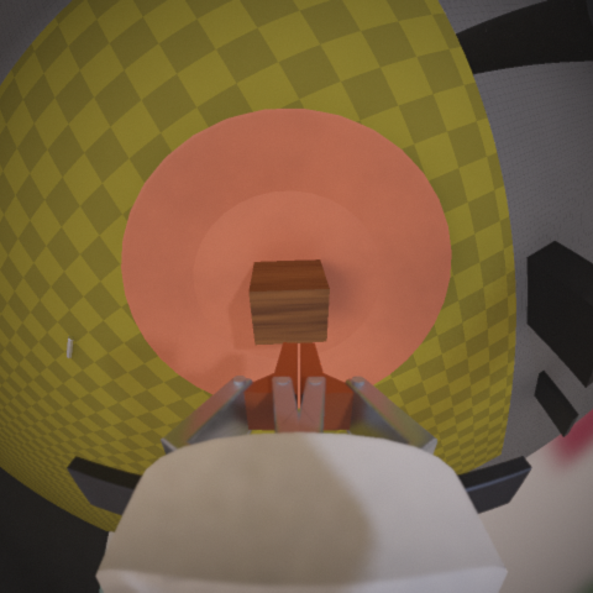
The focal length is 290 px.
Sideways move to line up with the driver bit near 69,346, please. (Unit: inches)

For the driver bit near 69,346: 10.0 in to the left.

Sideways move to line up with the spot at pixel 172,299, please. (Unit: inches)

For the spot at pixel 172,299: 4.1 in to the left.

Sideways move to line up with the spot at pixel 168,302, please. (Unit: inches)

For the spot at pixel 168,302: 4.2 in to the left.

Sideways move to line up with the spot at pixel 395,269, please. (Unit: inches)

For the spot at pixel 395,269: 3.1 in to the right.

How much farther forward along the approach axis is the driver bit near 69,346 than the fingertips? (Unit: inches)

The driver bit near 69,346 is 3.9 in ahead.

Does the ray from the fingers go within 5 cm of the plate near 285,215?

no

